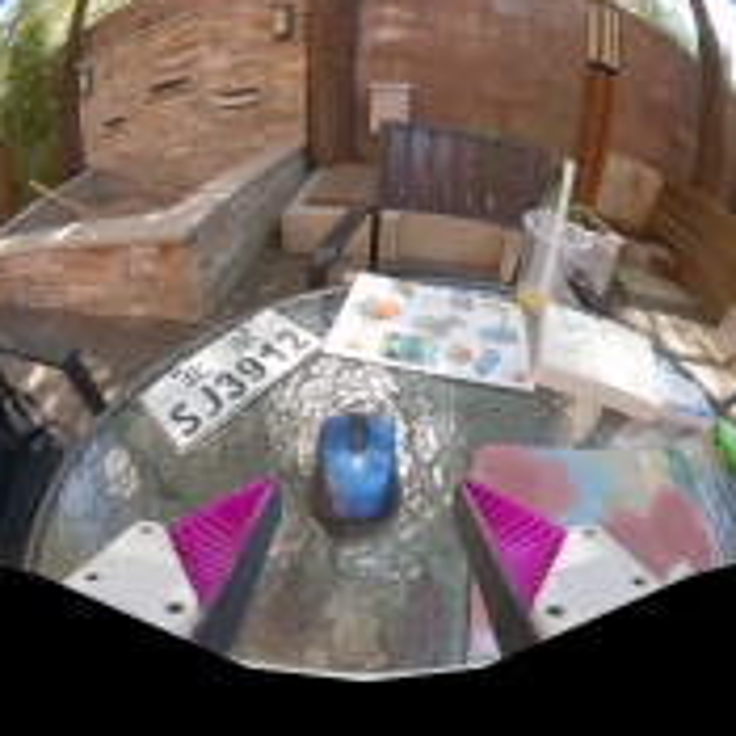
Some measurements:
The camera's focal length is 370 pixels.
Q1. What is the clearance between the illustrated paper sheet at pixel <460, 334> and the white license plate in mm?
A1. around 9 millimeters

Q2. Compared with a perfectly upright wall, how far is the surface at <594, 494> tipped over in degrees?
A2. around 89°

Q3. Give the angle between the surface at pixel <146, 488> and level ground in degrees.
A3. around 0°

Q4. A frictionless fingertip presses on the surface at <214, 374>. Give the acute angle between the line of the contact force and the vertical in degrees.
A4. around 1°

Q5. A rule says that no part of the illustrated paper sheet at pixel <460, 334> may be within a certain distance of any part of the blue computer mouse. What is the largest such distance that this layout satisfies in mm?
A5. around 86 millimeters

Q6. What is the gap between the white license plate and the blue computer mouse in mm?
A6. around 79 millimeters

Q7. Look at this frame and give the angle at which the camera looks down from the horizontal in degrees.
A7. around 44°

